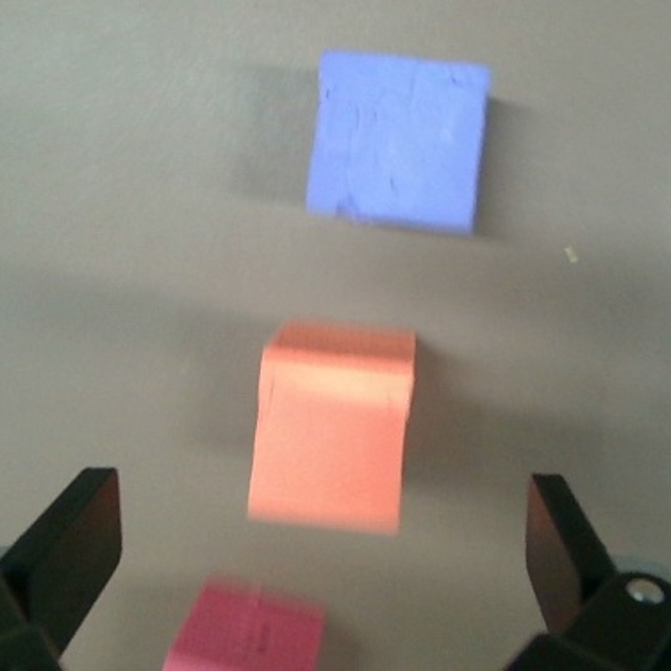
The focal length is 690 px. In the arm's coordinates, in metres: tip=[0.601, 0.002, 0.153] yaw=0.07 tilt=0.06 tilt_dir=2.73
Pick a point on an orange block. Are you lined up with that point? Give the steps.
Orange block: pixel (336, 384)
Spot straight below the gripper: (354, 403)
Offset right in the image ≈ -0.006 m
Offset up in the image ≈ 0.007 m
Image right, in the arm's axes = (cos(yaw), sin(yaw)) = (cos(0.07), sin(0.07)) = (0.998, 0.070)
Image up, in the arm's axes = (-sin(yaw), cos(yaw)) = (-0.070, 0.998)
Move = offset right × image right + offset up × image up = -0.006 × (0.998, 0.070) + 0.007 × (-0.070, 0.998) = (-0.006, 0.007) m
Target = tip + move = (0.601, 0.002) + (-0.006, 0.007) = (0.595, 0.009) m
Distance to move = √((-0.006)² + 0.007²) = 0.009 m
Lined up (within 0.02 m)? 0.009 < 0.02, so yes
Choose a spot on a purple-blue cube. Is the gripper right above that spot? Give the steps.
Purple-blue cube: pixel (395, 157)
Spot straight below the gripper: (354, 403)
Offset right in the image ≈ 0.016 m
Offset up in the image ≈ 0.090 m
Image right, in the arm's axes = (cos(yaw), sin(yaw)) = (cos(0.07), sin(0.07)) = (0.998, 0.070)
Image up, in the arm's axes = (-sin(yaw), cos(yaw)) = (-0.070, 0.998)
Move = offset right × image right + offset up × image up = 0.016 × (0.998, 0.070) + 0.090 × (-0.070, 0.998) = (0.010, 0.091) m
Target = tip + move = (0.601, 0.002) + (0.010, 0.091) = (0.611, 0.093) m
Distance to move = √(0.010² + 0.091²) = 0.092 m
Lined up (within 0.02 m)? 0.092 ≥ 0.02, so no
